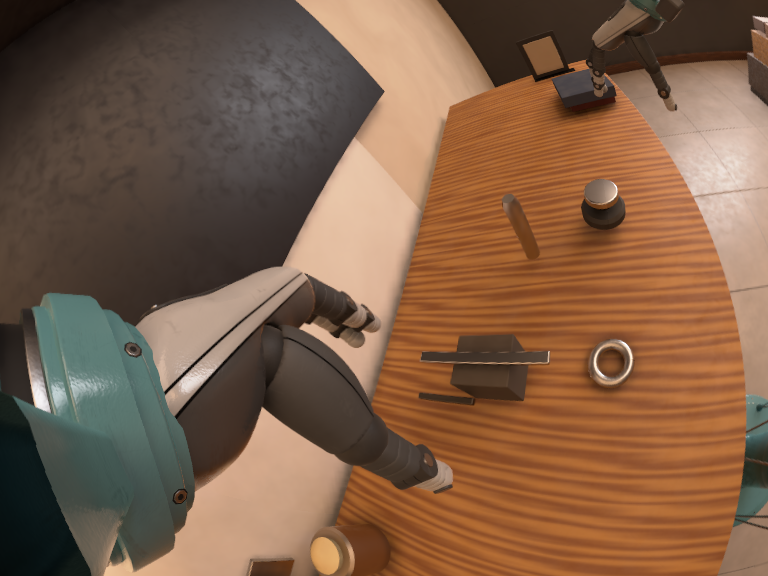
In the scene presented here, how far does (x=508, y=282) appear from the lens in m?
0.533

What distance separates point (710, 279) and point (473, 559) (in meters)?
0.582

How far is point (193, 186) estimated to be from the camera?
36.7 centimetres

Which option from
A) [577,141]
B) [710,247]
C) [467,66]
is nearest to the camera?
[710,247]

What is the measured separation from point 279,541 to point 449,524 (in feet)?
1.078

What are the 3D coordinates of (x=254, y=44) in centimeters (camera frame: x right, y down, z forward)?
(-28.8, -54.2, 43.9)

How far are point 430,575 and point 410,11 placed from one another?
233.9cm

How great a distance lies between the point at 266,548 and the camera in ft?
1.184

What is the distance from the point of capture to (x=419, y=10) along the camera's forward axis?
131.6 cm

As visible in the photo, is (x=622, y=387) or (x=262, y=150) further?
(x=262, y=150)

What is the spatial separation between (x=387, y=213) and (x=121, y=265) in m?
0.606

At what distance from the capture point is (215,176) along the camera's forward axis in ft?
1.298

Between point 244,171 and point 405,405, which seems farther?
point 405,405

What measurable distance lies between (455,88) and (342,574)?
2056mm

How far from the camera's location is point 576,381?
0.359 meters

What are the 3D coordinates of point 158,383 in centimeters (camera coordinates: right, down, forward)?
(-4.5, 1.9, 4.4)

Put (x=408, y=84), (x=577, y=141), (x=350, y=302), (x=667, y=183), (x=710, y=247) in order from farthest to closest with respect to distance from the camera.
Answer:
(x=408, y=84)
(x=577, y=141)
(x=667, y=183)
(x=710, y=247)
(x=350, y=302)

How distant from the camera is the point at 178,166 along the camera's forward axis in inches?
13.62

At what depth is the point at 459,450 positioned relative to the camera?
0.422 metres

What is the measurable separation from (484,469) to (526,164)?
0.707 m

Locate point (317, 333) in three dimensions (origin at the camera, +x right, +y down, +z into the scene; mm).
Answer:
(-126, 86, 537)

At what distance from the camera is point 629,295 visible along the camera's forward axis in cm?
35.6

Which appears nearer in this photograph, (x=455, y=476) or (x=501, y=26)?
(x=455, y=476)
